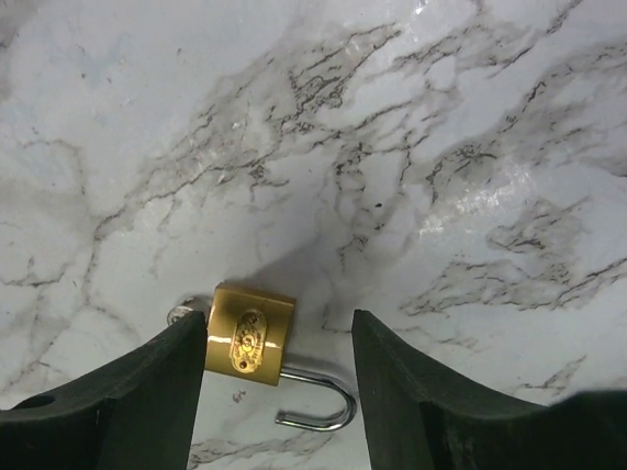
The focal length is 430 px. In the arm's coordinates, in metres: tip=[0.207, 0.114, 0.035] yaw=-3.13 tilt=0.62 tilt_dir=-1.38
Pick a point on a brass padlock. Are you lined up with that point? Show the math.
Brass padlock: at (248, 321)
Where the gripper would land if it went straight down: (286, 306)
Error right in the picture ≈ -0.014 m
Error up in the picture ≈ -0.006 m
Picture right, in the arm's axes = (cos(yaw), sin(yaw)) = (cos(-3.13), sin(-3.13)) = (-1.000, -0.012)
Picture up, in the arm's axes = (-sin(yaw), cos(yaw)) = (0.012, -1.000)
Move = error right × picture right + error up × picture up = -0.014 × (-1.000, -0.012) + (-0.006) × (0.012, -1.000) = (0.014, 0.006) m
Goal = tip + move = (0.207, 0.114) + (0.014, 0.006) = (0.221, 0.120) m
Length of the move = √(0.014² + 0.006²) = 0.015 m
Lined up (within 0.02 m)? 0.015 < 0.02, so yes
